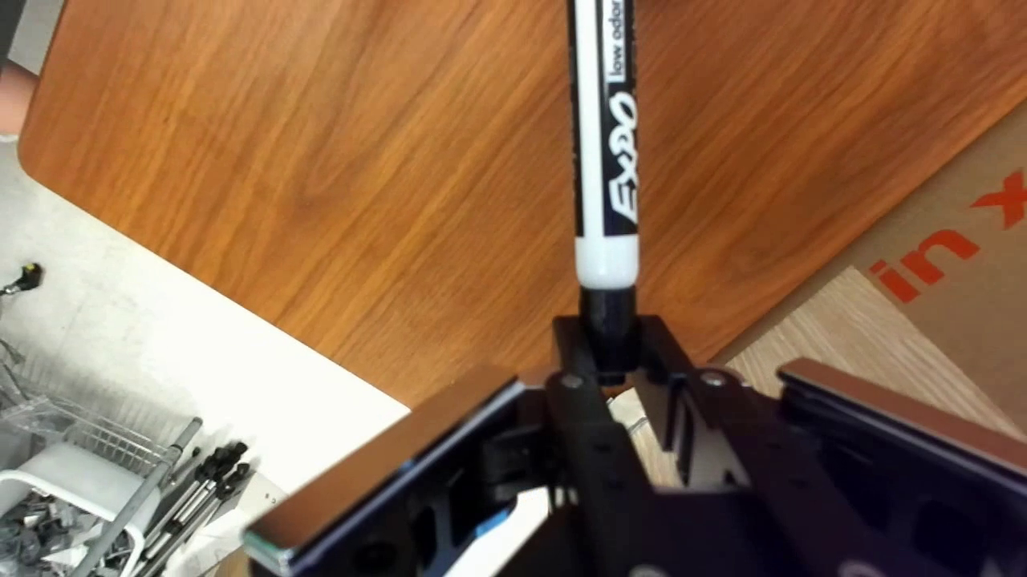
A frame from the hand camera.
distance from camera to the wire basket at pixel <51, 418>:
1215 mm
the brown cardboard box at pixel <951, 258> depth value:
227 mm
